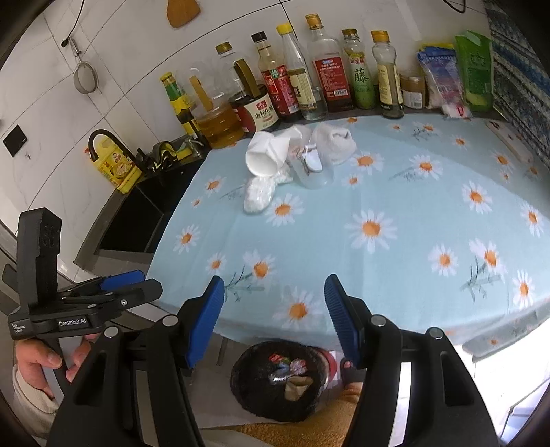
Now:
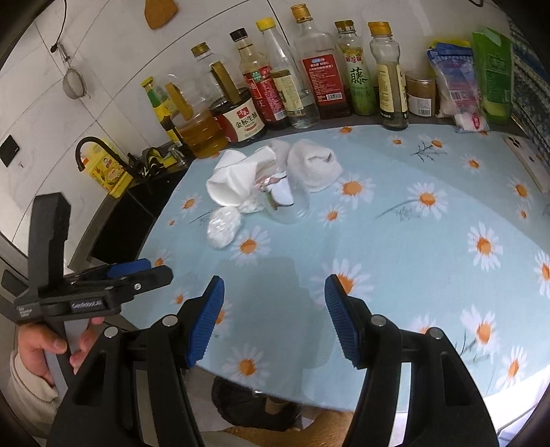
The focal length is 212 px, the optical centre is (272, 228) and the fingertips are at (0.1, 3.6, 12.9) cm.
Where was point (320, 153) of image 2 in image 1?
[340, 132]
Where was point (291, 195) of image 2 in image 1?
[320, 163]
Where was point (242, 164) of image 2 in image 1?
[277, 139]
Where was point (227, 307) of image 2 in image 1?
[269, 261]
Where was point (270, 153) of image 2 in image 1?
[297, 133]
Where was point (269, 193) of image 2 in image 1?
[303, 160]
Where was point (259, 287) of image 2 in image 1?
[299, 240]
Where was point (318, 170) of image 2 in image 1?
[339, 144]
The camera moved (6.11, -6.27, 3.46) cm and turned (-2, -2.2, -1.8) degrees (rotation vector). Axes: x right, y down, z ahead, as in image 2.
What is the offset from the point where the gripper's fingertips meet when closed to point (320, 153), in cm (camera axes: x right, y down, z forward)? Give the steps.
Match in image 1: (340, 132)
Lens distortion: too large to triangulate
Depth ≈ 24.7 cm
Right of the camera ≈ 6.0 cm
Down from the camera ≈ -9.2 cm
From the fingertips = (right, down, depth) − fingertips = (6.0, -9.2, 24.7) − (0.1, 3.6, 12.9) = (5.9, -12.8, 11.8) cm
Between the fingers? no
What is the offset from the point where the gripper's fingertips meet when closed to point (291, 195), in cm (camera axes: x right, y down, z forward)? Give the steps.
Match in image 1: (320, 163)
Lens distortion: too large to triangulate
Depth ≈ 25.3 cm
Right of the camera = (x − centre x) × depth / focal length = (291 − 272) × 25.3 / 212 = 2.3 cm
Down from the camera = (y − centre y) × depth / focal length = (195 − 228) × 25.3 / 212 = -3.9 cm
From the fingertips = (right, down, depth) − fingertips = (2.3, -3.9, 25.3) − (0.1, 3.6, 12.9) = (2.2, -7.5, 12.4) cm
Between the fingers? no
